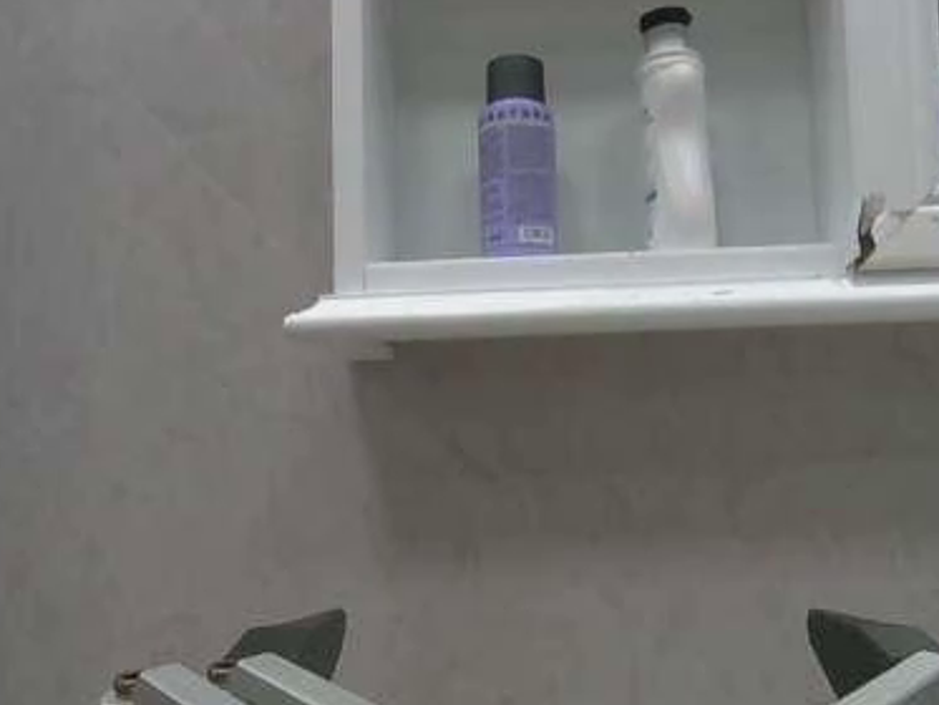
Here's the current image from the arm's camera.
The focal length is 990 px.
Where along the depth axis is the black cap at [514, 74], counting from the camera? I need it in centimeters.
The black cap at [514, 74] sits about 56.0 cm away.
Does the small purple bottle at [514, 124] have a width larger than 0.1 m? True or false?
False
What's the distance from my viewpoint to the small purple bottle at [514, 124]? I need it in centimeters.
About 55.4 cm.
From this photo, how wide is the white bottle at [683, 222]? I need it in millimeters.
Close to 35 mm.
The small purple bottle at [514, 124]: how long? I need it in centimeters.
Around 11.6 cm, longest side.
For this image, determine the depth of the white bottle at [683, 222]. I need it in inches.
Roughly 21.6 in from the viewpoint.
